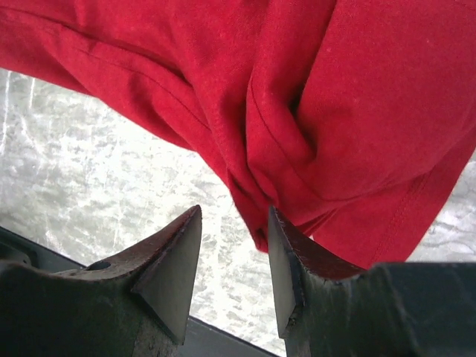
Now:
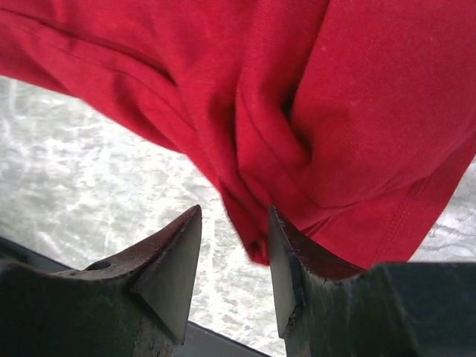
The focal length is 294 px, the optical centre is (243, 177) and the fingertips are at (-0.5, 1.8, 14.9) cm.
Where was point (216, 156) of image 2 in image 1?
[226, 150]
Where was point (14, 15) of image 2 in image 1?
[39, 18]
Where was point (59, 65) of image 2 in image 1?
[79, 65]
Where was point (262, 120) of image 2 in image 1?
[271, 115]
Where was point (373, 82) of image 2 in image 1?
[374, 81]
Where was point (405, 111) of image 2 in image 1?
[404, 109]
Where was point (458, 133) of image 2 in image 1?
[455, 130]
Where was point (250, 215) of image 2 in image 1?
[258, 208]
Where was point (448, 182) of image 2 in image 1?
[446, 179]
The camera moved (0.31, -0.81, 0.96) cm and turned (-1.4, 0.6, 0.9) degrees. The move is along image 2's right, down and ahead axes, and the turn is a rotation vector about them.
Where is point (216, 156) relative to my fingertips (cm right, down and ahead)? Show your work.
Same point in image 1: (226, 150)
Lens distortion: small
Corrected for the turn = (226, 150) rotated by (1.4, -0.6, -0.9) degrees = (222, 143)
Shift in y = 143 - 156 = -13 px
Pixels from centre = 143 - 177 = -34 px
Depth = (focal length * move down - pixels from centre * move ahead) / shift = (294 * (-0.81) - (-34) * 0.96) / (-13) = (-238.14 - (-32.64)) / (-13) = -205.5 / (-13) = 15.8 cm
Right of the camera = (x - centre x) * depth / focal length = (216 - 243) * 15.8 / 294 = -1.5 cm
Down from the camera = (y - centre y) * depth / focal length = (156 - 177) * 15.8 / 294 = -1.1 cm
Offset = (right, down, depth) - fingertips = (-1.5, -1.1, 15.8) - (-0.5, 1.8, 14.9) = (-1.0, -2.9, 0.9) cm
Between the fingers? no
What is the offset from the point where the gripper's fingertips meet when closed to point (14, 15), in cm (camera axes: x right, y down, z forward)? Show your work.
Same point in image 1: (39, 18)
Lens distortion: small
Corrected for the turn = (39, 18) rotated by (1.4, -0.6, -0.9) degrees = (29, 11)
Shift in x = 29 - 14 = 15 px
Pixels from centre = 29 - 243 = -214 px
Depth = (focal length * move right - pixels from centre * move ahead) / shift = (294 * 0.31 - (-214) * 0.96) / 15 = (91.14 - (-205.44)) / 15 = 296.58 / 15 = 19.8 cm
Right of the camera: about -15.7 cm
Down from the camera: about -11.1 cm
Offset = (right, down, depth) - fingertips = (-15.7, -11.1, 19.8) - (-0.5, 1.8, 14.9) = (-15.2, -12.9, 4.9) cm
Between the fingers? no
